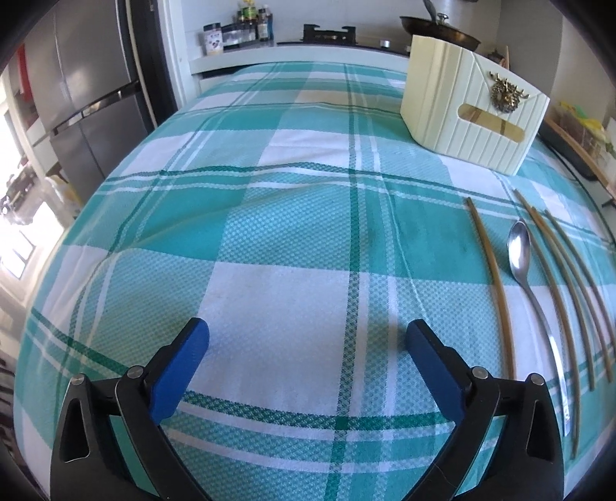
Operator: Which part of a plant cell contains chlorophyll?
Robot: The chloroplasts
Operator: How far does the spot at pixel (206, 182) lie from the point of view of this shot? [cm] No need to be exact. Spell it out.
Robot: Eighteen centimetres
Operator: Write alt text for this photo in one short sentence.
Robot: A two-fingered gripper reaches over a kitchen table where a spoon and thin sticks lie near a ribbed holder.
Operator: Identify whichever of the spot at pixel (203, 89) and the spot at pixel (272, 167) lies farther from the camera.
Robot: The spot at pixel (203, 89)
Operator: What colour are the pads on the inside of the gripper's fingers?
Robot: Blue
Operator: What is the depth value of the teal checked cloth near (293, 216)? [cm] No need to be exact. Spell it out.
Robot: Fifteen centimetres
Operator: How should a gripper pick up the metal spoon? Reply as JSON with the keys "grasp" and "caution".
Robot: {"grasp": "close the fingers across the middle of the handle", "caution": "avoid catching the cloth or the sticks beside it"}
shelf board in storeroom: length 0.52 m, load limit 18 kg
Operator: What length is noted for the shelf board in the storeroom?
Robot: 0.52 m
